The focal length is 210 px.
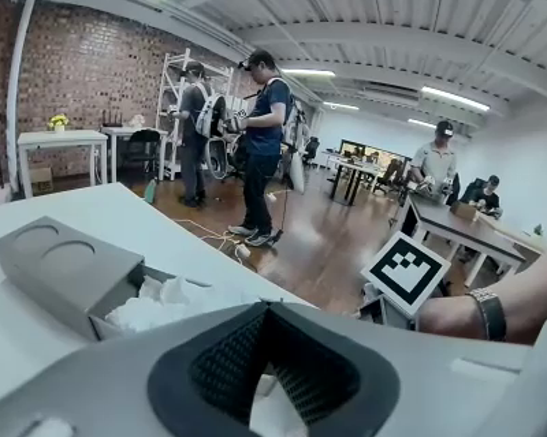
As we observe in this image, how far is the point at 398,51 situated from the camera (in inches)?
102.58

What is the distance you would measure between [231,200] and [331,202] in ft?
6.066

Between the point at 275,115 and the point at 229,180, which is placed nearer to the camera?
the point at 275,115

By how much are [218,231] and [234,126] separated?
3.368 feet

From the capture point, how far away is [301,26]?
2541mm

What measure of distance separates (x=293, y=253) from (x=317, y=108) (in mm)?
4588

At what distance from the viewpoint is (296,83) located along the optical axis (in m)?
4.620

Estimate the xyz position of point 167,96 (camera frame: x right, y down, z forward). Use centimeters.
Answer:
(-172.2, -197.0, 278.5)

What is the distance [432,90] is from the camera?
100.79 inches

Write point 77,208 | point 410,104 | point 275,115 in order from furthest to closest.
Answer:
point 410,104
point 275,115
point 77,208

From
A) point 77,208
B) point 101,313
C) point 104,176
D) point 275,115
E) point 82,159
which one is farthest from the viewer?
point 82,159

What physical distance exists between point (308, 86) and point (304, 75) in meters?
0.312

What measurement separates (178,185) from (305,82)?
4.304m

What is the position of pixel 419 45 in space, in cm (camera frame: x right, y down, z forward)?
(198.0, -226.5, 188.3)

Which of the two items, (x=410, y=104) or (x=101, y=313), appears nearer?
(x=101, y=313)

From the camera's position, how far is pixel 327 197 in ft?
12.795

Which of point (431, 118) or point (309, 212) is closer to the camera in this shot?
point (309, 212)

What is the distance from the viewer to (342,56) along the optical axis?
3.514 m

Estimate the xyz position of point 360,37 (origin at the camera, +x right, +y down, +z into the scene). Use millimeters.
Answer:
(1276, -2575, 2213)

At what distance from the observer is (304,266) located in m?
1.785

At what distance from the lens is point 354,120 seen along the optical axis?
16.344 feet

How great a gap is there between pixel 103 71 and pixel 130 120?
2.665ft

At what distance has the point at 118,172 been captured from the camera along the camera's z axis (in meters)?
2.662
